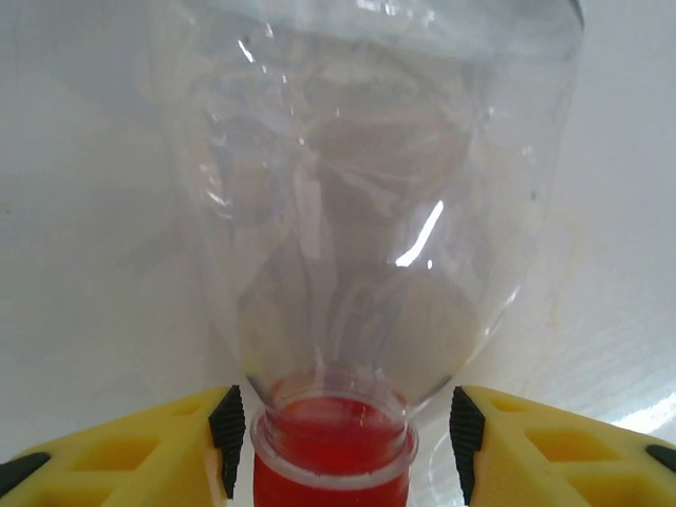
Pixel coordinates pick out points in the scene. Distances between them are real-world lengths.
Now find how far the point at (278, 361) is from the point at (283, 96). Answer: 2.5 inches
Looking at this photo, what's the depth of the point at (327, 266)? Answer: 4.0 inches
Determine whether the point at (413, 144) is positioned at a distance of less than 10 inches from the camera. Answer yes or no. Answer: yes
Check: the point at (283, 96) nearer than 2.8 inches to camera? Answer yes or no. Answer: no
Give the depth of the point at (313, 171) relative to the camera. Answer: 3.9 inches
For this image, determine the depth of the point at (21, 267). Answer: 4.2 inches
Depth to the point at (278, 361), please. Answer: 4.1 inches
